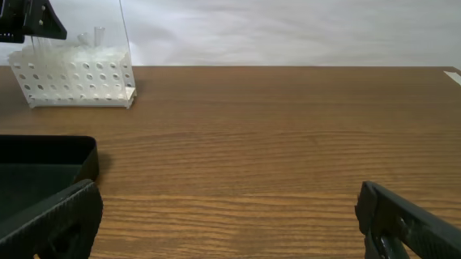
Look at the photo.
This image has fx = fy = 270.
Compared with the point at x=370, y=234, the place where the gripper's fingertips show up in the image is higher.
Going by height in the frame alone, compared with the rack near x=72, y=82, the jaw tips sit lower.
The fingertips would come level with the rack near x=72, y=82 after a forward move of 33.3 centimeters.
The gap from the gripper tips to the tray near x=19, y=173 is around 35.3 centimeters.
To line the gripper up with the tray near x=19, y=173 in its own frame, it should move 26.7 centimeters to the left and 14.7 centimeters down.
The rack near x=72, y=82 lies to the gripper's left.
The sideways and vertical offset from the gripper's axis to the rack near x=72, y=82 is 26.4 centimeters to the left and 8.6 centimeters down.
